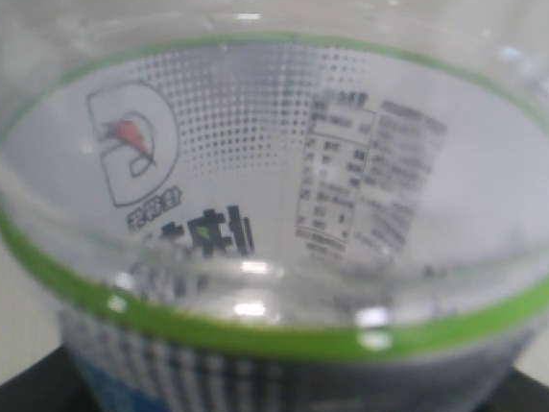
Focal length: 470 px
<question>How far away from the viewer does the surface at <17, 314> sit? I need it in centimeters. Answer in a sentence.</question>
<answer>The distance between the lens and the surface at <17, 314> is 17.5 centimeters.</answer>
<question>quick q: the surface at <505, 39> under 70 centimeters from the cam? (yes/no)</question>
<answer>Yes</answer>
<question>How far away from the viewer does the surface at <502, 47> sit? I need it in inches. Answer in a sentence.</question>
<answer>Looking through the camera, the surface at <502, 47> is about 11.8 inches away.</answer>
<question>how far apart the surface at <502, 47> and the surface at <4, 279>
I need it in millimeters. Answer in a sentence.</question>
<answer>As the crow flies, the surface at <502, 47> to the surface at <4, 279> is 302 millimeters.</answer>
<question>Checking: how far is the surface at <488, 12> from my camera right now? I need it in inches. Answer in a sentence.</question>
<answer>Along the camera's viewing axis, the surface at <488, 12> is 12.6 inches out.</answer>
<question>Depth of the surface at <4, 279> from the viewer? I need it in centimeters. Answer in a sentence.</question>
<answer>In this image, the depth of the surface at <4, 279> is roughly 18.1 centimeters.</answer>
